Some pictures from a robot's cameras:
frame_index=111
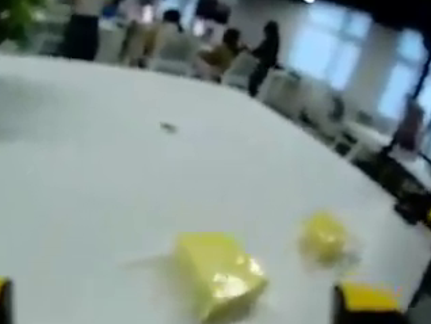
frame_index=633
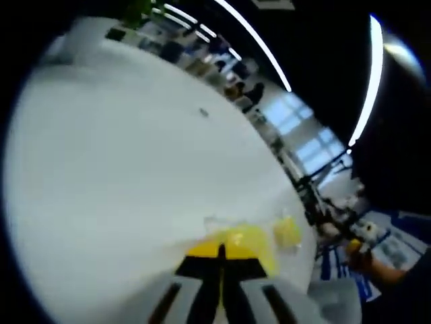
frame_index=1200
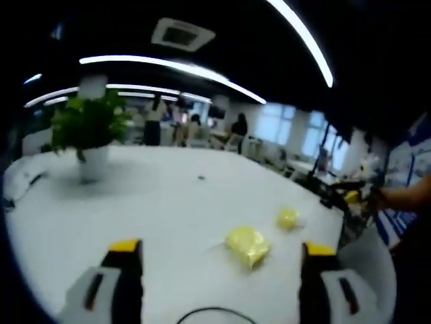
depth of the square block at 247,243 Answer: approximately 0.26 m
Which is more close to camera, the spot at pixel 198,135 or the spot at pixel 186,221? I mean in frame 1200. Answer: the spot at pixel 186,221
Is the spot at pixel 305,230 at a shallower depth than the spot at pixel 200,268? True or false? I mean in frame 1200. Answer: false
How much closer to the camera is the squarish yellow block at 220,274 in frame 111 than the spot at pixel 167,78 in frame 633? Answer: 0.15 m
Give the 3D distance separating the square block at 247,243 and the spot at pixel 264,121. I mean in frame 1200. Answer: approximately 5.37 m
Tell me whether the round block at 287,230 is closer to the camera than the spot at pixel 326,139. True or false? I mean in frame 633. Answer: true
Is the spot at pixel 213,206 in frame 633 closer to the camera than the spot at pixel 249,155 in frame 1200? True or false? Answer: true
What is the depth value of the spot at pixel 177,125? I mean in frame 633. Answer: approximately 0.27 m
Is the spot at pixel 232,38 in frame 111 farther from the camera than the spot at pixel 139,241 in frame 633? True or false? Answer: true
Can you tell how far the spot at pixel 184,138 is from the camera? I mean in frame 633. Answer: approximately 0.26 m
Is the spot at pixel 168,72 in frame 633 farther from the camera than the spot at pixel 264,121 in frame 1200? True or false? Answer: false
